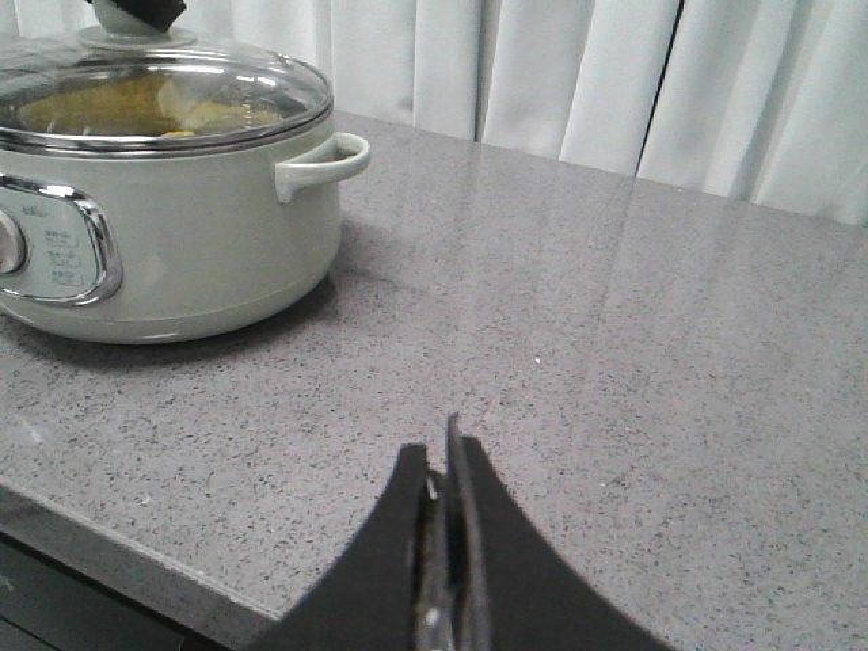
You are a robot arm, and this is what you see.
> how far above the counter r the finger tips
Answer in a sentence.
The tips are 0.178 m up.
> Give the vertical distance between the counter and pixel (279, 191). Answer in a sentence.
Its height is 0.106 m.
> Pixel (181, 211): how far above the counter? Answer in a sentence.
Its height is 0.103 m.
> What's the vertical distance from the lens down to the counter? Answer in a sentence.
The camera is at 0.267 m.
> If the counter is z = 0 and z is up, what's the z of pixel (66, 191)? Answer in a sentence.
It's 0.116 m up.
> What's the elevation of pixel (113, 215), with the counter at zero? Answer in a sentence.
It's 0.103 m up.
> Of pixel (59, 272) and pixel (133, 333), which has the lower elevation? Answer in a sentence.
It's pixel (133, 333).
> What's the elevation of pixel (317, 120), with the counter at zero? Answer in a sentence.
It's 0.136 m up.
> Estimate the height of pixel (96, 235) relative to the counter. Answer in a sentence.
It's 0.093 m up.
